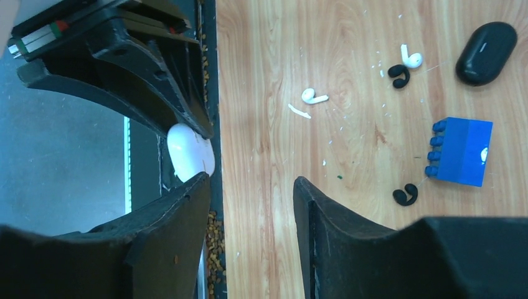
- what's the side-to-side gap from the fingers to the white earbud at (413, 60)
(A) 7 inches left
(B) 7 inches right
- B
- Tell me the along-axis distance from the gripper's tips to the black earbud at (398, 68).
(A) 7 inches
(B) 3 inches
- A
- Left or right of the gripper: the black earbud at (398, 68)?
(A) left
(B) right
- B
- would 9 inches of forward travel leave the gripper short of the white earbud at (413, 60)
(A) Yes
(B) No
- B
